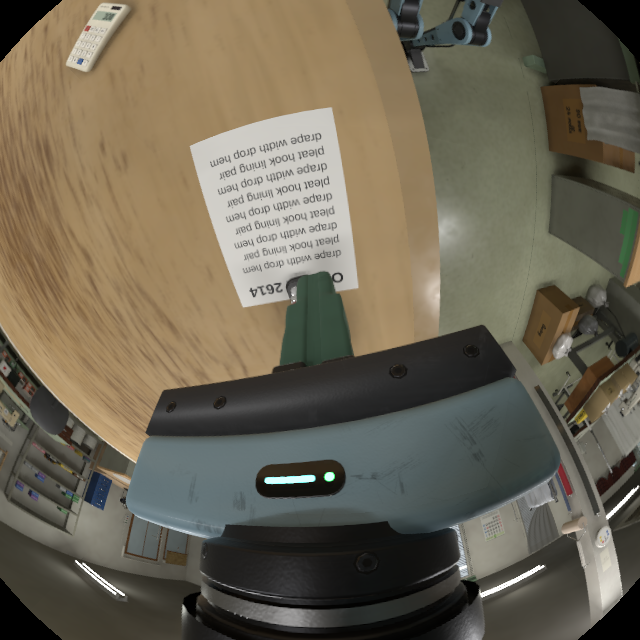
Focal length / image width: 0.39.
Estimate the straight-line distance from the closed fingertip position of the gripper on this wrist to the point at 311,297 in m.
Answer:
0.029

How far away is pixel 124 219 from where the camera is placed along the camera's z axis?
0.226 metres

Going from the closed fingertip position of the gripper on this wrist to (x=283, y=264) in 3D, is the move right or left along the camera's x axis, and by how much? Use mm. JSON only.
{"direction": "left", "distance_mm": 40}

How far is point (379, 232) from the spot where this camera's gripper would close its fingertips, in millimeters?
148

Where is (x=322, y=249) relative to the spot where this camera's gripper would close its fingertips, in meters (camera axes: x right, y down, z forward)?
(0.004, -0.059, 0.118)

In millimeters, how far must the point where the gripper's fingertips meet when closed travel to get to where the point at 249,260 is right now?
154

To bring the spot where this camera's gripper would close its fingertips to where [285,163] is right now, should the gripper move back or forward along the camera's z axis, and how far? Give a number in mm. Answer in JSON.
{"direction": "forward", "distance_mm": 60}

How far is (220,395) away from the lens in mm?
68

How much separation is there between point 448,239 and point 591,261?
1.585 m

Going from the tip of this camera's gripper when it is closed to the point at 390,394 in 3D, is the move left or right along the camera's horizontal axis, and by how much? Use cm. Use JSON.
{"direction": "right", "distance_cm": 1.8}

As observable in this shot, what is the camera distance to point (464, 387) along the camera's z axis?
49mm

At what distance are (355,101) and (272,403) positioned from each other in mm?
263

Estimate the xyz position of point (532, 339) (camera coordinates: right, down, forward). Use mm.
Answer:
(1644, 151, 1415)

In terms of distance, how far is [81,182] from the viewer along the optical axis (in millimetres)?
182

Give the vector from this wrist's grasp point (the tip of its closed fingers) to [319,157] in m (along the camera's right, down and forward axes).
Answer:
(0.001, -0.141, 0.058)

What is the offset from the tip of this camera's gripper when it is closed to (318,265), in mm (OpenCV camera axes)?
(0, -43, 130)

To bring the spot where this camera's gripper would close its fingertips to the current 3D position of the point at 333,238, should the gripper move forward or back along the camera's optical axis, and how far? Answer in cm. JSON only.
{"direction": "forward", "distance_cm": 11.1}

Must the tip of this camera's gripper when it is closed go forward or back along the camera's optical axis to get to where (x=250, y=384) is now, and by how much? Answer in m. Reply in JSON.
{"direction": "back", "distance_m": 0.083}

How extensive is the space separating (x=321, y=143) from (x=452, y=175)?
1.066m

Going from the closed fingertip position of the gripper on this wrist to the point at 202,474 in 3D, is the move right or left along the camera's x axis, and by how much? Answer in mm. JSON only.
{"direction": "left", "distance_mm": 26}
